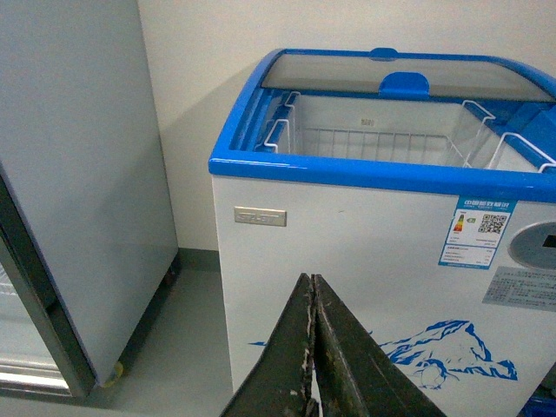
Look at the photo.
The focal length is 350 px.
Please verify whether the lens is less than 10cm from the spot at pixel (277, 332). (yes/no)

yes

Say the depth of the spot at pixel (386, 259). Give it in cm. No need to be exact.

Somewhere near 47cm.

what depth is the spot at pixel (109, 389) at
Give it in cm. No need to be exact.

Its depth is about 94cm.

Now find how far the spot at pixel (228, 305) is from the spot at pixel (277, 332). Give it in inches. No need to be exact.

I'd say 20in.

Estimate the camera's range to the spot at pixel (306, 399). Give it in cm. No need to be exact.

About 6cm from the camera.

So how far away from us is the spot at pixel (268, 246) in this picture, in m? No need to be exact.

0.49m or so.

